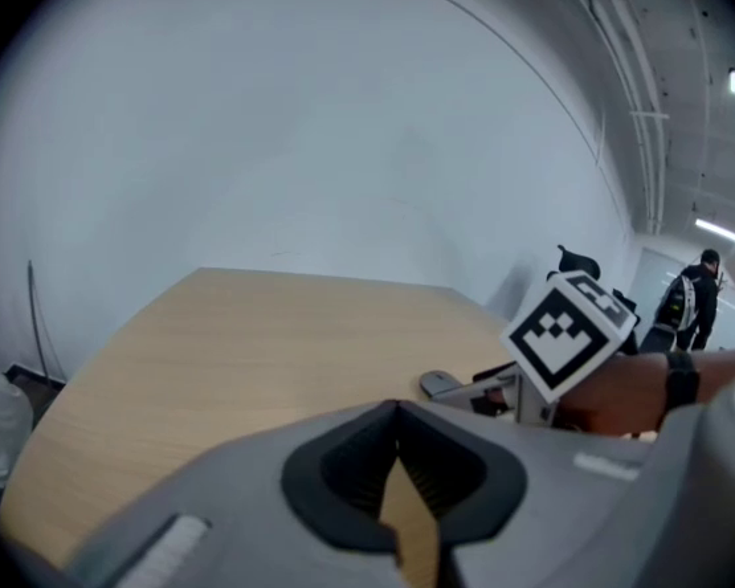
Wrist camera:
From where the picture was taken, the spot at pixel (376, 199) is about 26.1 in away.
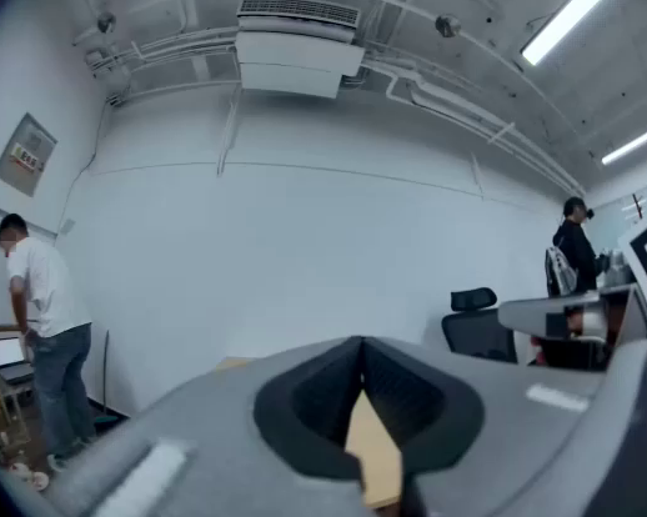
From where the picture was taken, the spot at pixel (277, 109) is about 62.0 in away.
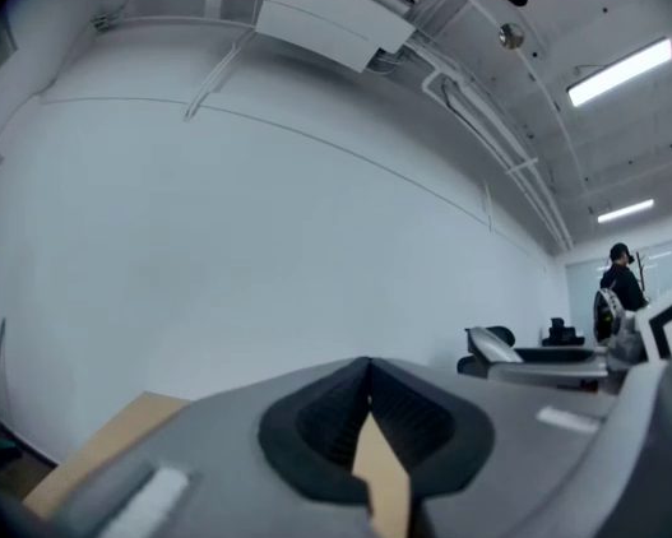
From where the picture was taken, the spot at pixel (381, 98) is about 56.5 in away.
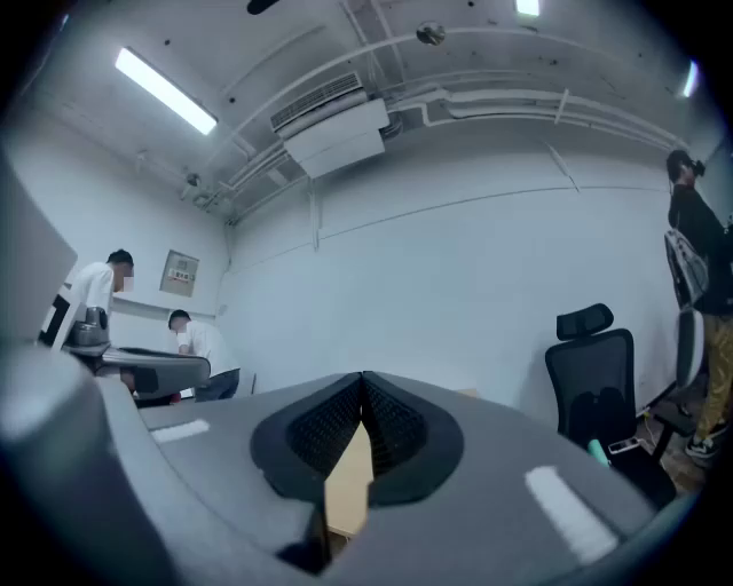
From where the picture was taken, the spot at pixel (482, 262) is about 45.1 in away.
